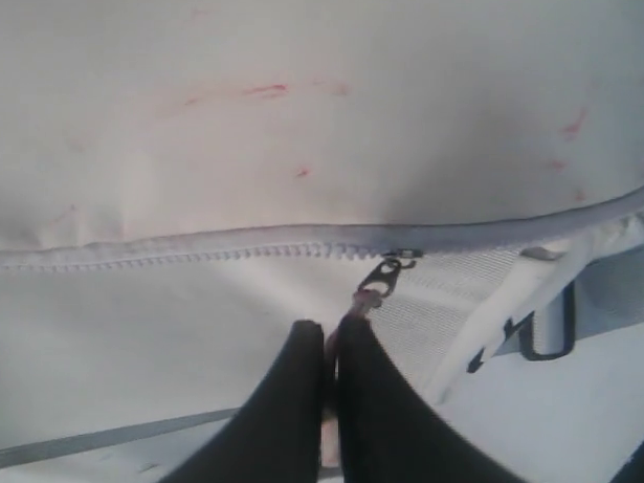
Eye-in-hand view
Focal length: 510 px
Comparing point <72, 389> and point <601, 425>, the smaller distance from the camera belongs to point <72, 389>.
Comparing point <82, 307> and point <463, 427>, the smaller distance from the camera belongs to point <82, 307>.
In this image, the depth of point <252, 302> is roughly 22 centimeters.
